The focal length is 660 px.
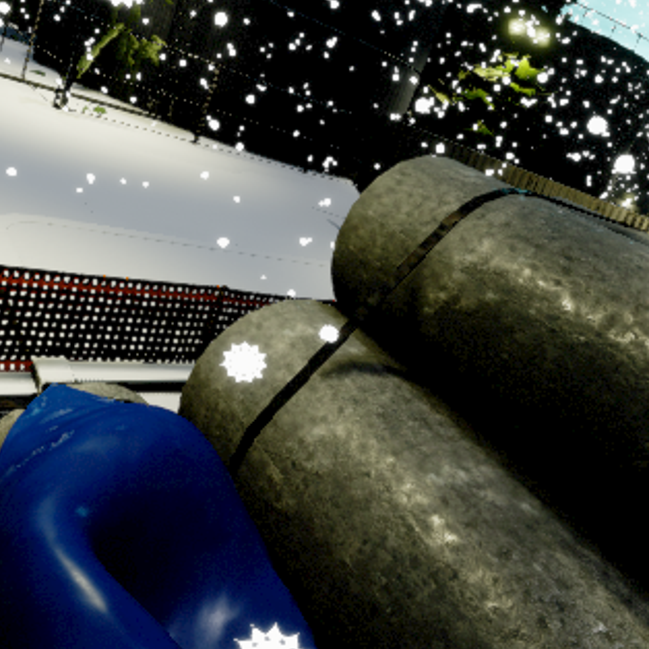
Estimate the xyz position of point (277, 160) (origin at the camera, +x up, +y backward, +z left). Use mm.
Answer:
(7282, -28655, 1916)

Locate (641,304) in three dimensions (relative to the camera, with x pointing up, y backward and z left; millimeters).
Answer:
(138, -4251, -2143)

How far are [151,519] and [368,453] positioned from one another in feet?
7.63

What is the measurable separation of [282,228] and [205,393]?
12.4m

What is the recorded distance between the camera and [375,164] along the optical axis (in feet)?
64.8

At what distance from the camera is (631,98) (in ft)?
127

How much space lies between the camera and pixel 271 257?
1418 cm

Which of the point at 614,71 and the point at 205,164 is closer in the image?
the point at 205,164

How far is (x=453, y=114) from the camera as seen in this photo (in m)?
35.2

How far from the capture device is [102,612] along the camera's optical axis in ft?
6.79

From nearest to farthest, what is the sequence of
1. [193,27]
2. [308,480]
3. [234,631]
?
[234,631], [308,480], [193,27]

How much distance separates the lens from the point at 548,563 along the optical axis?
3978mm

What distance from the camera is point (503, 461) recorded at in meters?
4.86

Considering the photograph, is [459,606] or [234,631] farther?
[459,606]

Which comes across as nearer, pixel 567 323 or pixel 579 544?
pixel 579 544

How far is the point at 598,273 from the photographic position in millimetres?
4566

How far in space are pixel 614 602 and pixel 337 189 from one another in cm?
2529

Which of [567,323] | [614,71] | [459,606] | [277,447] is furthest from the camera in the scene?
[614,71]

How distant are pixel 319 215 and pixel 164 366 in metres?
13.8

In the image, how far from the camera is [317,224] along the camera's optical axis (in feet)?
66.1

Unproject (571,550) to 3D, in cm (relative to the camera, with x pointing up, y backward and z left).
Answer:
(-137, -409, -153)

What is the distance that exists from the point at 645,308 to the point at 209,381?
3.71 meters

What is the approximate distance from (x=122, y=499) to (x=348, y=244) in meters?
4.05
